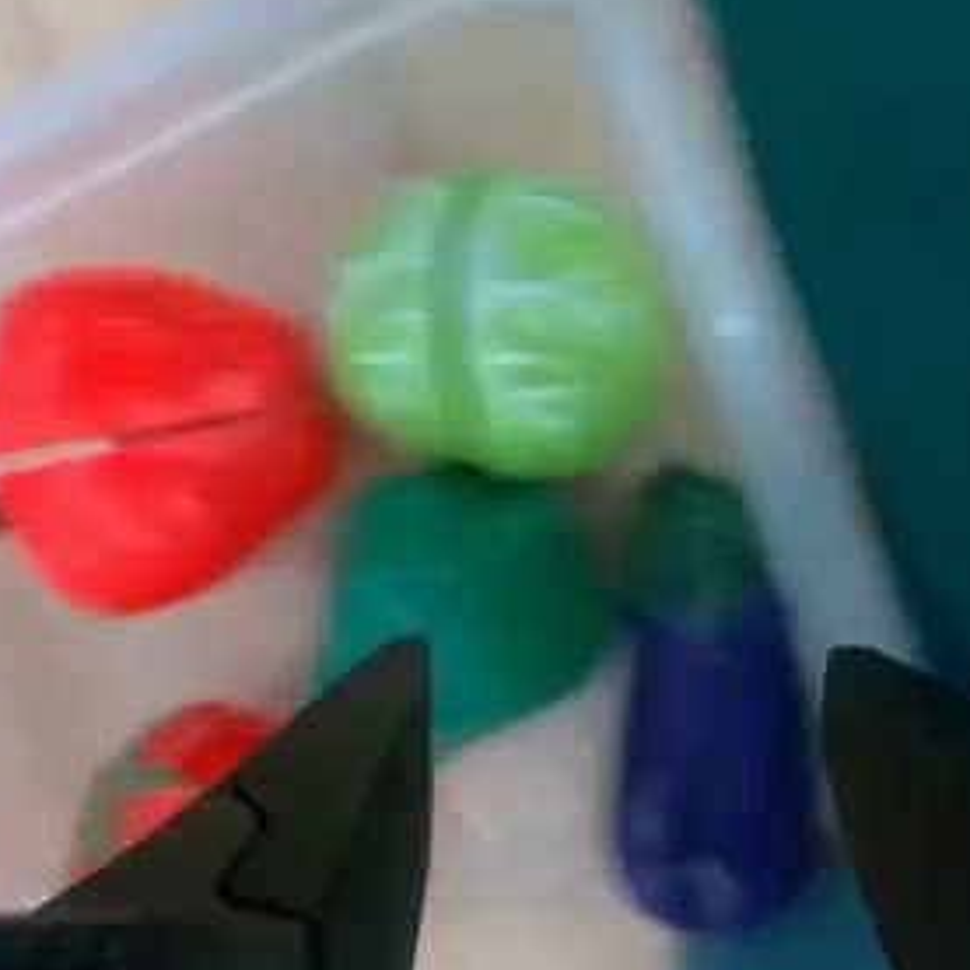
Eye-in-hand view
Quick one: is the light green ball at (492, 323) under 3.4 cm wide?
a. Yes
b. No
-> b
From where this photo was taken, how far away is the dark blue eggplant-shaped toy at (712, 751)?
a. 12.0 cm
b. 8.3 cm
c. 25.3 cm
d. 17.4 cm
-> d
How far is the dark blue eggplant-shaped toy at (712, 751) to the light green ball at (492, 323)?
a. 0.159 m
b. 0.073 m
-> b
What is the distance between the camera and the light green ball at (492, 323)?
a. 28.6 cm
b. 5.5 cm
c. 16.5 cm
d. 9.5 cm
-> c
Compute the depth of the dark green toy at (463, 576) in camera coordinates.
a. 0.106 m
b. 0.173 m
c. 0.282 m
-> b
